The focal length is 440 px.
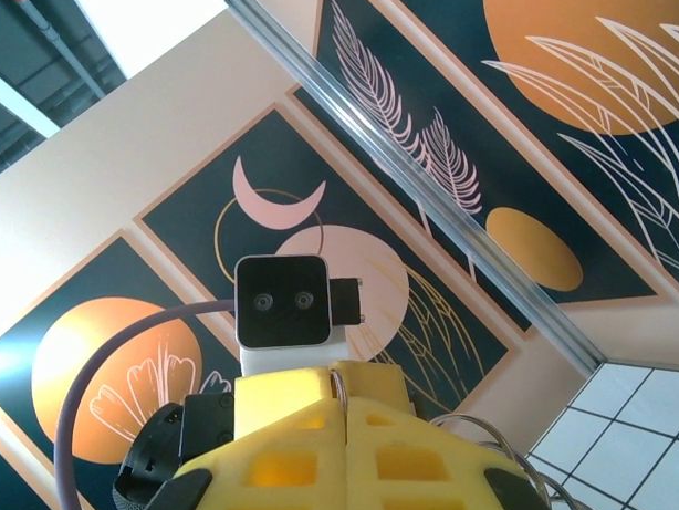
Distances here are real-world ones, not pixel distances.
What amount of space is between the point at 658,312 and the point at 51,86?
295.9 centimetres

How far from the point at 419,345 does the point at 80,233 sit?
603 mm

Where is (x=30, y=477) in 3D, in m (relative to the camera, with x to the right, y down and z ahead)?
(-0.472, 0.340, 0.654)

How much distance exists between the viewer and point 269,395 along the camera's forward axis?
0.371 feet

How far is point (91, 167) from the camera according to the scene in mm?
735

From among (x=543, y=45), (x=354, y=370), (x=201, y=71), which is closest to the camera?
(x=354, y=370)

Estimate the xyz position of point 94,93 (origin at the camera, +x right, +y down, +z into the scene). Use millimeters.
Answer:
(-1380, -909, 2443)

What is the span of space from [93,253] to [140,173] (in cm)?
15.7

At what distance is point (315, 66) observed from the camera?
78.8cm

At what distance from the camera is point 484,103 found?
544mm

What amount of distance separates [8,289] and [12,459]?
0.262m

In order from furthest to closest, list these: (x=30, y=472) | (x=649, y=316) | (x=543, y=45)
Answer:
(x=30, y=472), (x=649, y=316), (x=543, y=45)

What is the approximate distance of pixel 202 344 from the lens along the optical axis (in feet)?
2.352

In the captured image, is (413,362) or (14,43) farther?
(14,43)

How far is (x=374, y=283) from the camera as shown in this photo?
2.527ft

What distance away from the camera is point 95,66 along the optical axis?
95.51 inches

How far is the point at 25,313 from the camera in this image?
68.7 cm

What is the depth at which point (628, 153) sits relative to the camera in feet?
1.445

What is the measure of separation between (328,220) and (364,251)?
3.28 inches

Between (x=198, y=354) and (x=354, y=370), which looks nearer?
(x=354, y=370)

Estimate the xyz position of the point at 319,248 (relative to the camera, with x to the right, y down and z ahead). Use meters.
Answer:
(-0.036, -0.011, 0.768)

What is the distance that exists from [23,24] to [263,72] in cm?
221.6

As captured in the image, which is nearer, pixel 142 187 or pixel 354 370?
pixel 354 370
